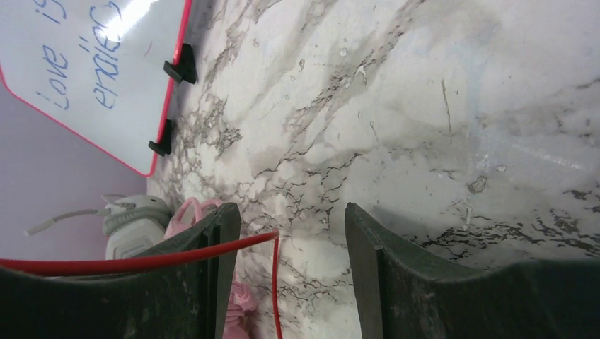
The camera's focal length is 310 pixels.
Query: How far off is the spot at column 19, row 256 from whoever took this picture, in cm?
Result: 64.4 cm or so.
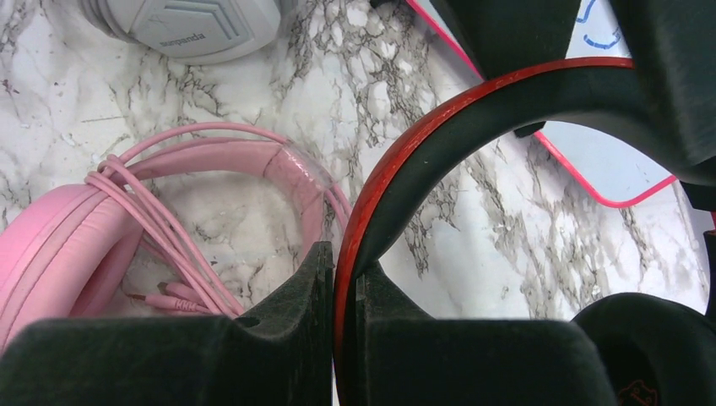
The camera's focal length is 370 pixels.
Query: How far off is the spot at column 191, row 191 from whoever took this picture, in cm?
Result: 28.7 cm or so.
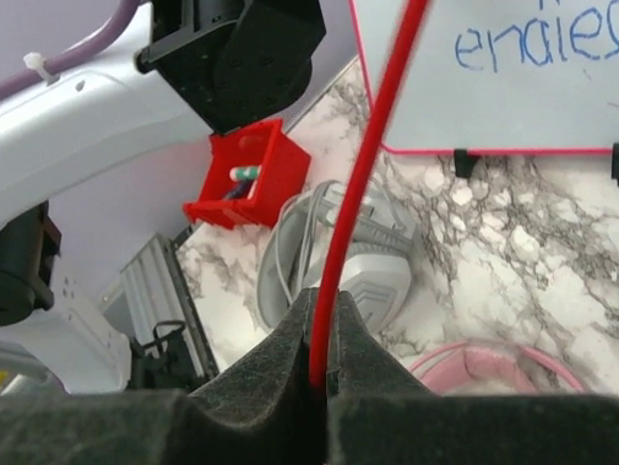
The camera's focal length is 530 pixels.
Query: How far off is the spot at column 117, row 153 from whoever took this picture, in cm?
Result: 28.9 cm or so.
